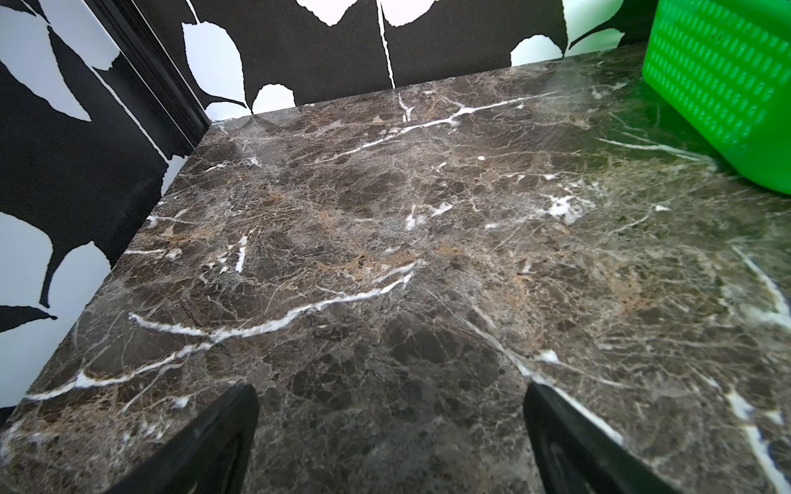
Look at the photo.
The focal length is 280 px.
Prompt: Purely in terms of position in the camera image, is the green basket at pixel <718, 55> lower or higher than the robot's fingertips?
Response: The green basket at pixel <718, 55> is higher in the camera image.

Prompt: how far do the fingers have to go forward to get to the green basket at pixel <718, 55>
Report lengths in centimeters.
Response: Something like 17.6 cm.

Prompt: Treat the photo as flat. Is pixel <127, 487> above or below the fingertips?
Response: In the photo, pixel <127, 487> is below the fingertips.

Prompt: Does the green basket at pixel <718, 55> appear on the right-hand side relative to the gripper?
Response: yep

